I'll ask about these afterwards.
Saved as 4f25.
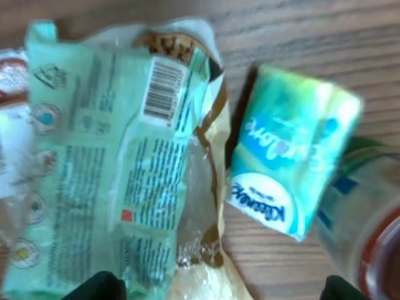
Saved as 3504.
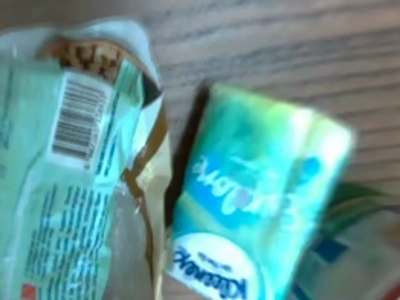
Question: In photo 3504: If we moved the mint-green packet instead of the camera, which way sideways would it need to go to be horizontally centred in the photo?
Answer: right

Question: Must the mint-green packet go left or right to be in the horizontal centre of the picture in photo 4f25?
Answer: right

